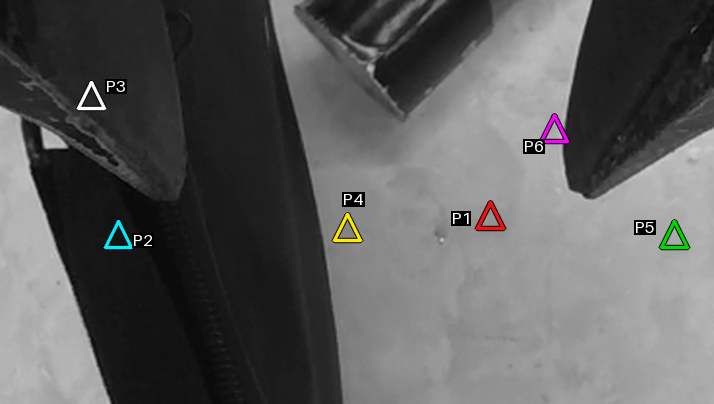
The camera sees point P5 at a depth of 35.3 cm.
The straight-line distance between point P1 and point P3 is 28.7 cm.
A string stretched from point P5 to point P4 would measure 14.3 cm.
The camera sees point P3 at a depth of 10.3 cm.
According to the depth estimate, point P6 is 37.7 cm from the camera.
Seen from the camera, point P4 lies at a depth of 38.9 cm.
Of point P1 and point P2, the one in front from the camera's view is point P2.
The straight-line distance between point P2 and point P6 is 26.0 cm.
